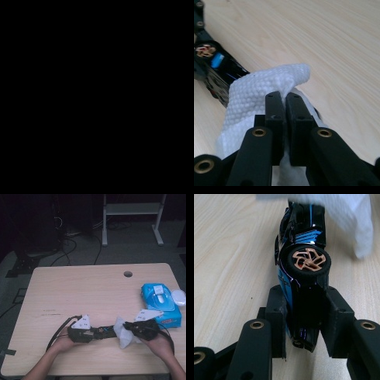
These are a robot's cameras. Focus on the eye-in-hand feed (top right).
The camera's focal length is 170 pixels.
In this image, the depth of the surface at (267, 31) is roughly 274 mm.
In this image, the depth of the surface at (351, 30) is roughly 297 mm.
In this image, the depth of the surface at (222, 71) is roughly 141 mm.
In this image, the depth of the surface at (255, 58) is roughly 235 mm.
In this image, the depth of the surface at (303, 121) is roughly 73 mm.
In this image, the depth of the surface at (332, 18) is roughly 314 mm.
